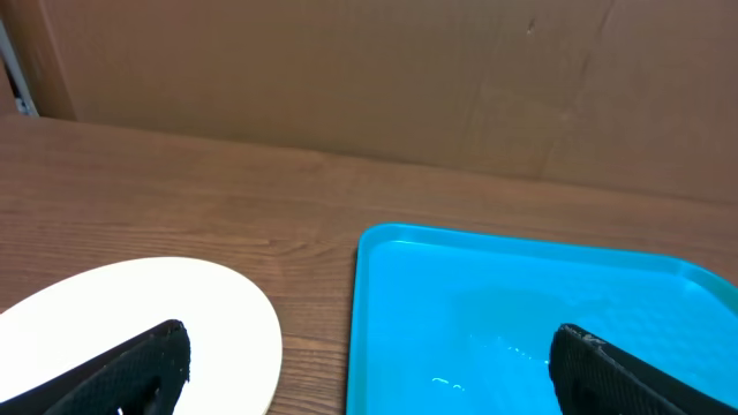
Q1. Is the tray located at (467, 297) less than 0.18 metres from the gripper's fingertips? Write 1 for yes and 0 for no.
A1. 0

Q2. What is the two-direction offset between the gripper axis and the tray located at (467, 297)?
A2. right by 0.092 metres, then down by 0.160 metres

